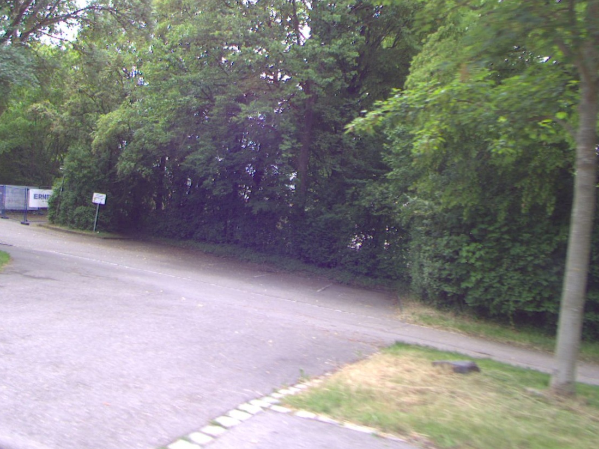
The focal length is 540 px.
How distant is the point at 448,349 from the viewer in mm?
9335

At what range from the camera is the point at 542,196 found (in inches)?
481

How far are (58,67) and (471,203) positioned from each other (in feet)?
38.9

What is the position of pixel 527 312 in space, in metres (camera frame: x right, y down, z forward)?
(5.04, 1.88, 12.62)

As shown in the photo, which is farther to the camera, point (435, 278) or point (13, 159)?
point (13, 159)

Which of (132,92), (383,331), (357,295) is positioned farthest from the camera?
(132,92)

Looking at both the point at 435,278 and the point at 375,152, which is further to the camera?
the point at 375,152

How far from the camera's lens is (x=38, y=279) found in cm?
975

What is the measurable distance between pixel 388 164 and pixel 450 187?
23.8ft

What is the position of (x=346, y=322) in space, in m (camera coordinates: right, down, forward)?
(0.91, 1.87, 10.92)

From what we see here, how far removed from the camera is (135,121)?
26014 mm

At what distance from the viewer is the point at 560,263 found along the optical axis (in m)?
12.5

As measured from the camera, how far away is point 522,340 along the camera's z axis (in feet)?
38.1

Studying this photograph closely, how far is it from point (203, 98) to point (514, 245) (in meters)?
14.7

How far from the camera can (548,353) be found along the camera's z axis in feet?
36.4

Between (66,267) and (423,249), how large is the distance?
9.32 meters

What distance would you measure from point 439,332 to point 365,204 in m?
8.91

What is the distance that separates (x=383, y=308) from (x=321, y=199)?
363 inches

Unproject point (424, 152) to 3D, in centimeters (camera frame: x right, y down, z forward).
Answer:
(211, -119, 946)

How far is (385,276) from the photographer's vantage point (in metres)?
21.0

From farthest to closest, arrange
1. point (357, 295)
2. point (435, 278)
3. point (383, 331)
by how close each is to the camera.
point (357, 295) → point (435, 278) → point (383, 331)

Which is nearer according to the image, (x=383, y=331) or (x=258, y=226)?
(x=383, y=331)

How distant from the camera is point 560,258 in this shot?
1274 centimetres
